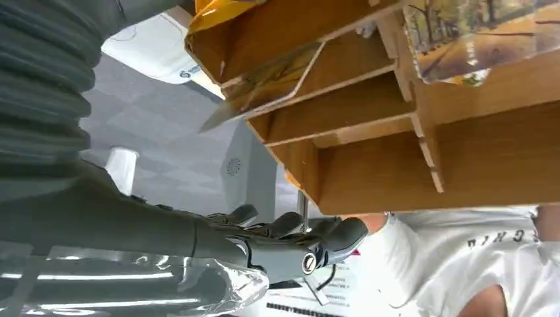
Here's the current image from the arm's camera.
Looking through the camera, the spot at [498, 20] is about 15.0 centimeters away.
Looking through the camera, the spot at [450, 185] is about 19.4 centimeters away.
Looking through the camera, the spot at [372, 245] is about 65.5 centimeters away.
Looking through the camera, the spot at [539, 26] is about 14.8 centimeters away.
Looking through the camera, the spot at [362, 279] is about 524.1 centimeters away.
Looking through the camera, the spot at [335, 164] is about 25.2 centimeters away.
